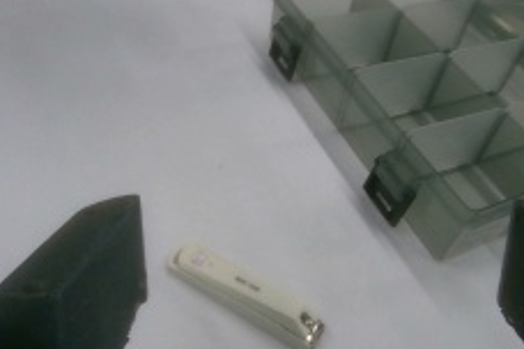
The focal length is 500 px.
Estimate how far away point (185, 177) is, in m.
0.249
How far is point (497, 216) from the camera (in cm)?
21.2
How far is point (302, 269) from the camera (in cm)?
22.3
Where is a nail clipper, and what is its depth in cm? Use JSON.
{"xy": [247, 297], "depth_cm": 19.7}
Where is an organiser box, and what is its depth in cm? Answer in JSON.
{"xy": [483, 102], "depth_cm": 26.1}
